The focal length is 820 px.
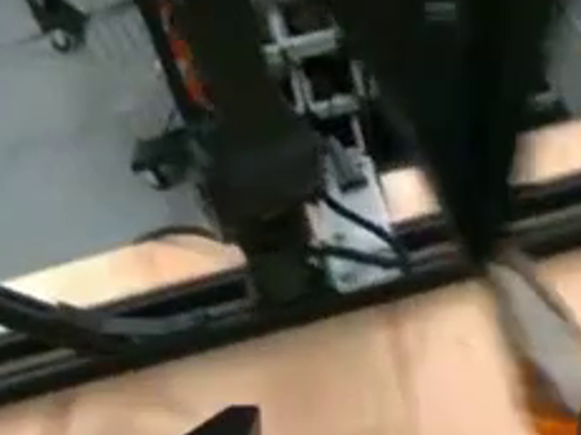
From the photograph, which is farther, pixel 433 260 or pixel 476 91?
pixel 433 260

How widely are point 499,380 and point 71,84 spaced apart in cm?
361.6

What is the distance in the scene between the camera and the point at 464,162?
0.177m

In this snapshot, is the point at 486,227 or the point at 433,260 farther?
the point at 433,260

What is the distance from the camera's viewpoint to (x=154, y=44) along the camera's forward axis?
2.658 metres

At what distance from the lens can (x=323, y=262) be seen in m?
0.602

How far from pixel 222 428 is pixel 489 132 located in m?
0.103

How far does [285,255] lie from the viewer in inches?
22.80

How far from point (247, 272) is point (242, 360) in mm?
78

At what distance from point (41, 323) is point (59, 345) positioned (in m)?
0.022

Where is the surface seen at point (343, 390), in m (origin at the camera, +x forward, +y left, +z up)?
(0.525, -0.035, -0.114)

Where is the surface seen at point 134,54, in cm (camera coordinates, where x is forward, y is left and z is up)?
(276.2, 50.6, 52.8)

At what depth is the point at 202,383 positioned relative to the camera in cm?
57.6

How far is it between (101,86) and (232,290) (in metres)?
3.250

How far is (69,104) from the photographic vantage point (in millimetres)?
3645

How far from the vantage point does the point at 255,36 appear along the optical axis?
48.1 cm

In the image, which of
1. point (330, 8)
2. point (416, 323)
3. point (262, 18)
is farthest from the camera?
point (416, 323)

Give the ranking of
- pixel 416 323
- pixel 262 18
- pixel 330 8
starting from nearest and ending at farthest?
1. pixel 330 8
2. pixel 262 18
3. pixel 416 323

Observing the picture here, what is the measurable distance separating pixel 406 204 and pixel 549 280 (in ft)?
0.509

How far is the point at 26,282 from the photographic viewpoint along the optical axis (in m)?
0.774

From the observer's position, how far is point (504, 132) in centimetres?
17.4

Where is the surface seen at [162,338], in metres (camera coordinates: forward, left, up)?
(0.596, 0.093, -0.089)
